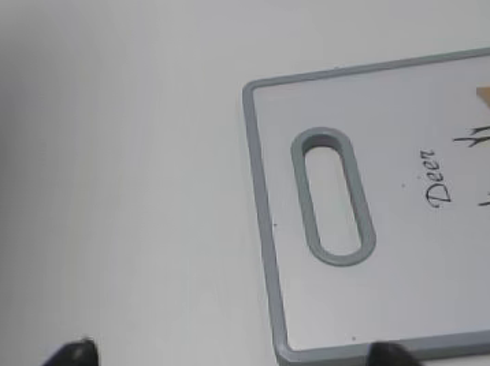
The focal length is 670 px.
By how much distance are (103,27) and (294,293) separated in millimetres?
306

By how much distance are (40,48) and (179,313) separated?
0.286 metres

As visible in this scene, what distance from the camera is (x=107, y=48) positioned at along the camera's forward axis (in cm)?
54.5

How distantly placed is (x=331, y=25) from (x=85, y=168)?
226 mm

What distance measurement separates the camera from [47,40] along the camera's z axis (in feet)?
1.836

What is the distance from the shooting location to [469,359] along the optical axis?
0.351m

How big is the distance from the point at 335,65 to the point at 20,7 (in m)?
0.285

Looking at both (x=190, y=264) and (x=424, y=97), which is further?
(x=424, y=97)

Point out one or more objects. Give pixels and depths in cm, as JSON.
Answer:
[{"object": "board", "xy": [433, 250], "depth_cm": 38.9}]

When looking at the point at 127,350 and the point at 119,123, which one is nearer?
the point at 127,350

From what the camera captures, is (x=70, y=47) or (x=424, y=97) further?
(x=70, y=47)

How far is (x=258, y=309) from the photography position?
0.377m

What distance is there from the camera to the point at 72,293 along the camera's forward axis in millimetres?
392

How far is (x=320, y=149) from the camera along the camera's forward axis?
17.74 inches

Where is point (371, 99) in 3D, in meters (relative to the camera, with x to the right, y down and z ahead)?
(0.087, -0.058, 0.475)

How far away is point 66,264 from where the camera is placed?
0.407 meters

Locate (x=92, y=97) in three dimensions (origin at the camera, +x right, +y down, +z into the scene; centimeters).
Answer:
(-11.5, -6.5, 50.8)

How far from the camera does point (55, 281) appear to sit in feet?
1.307
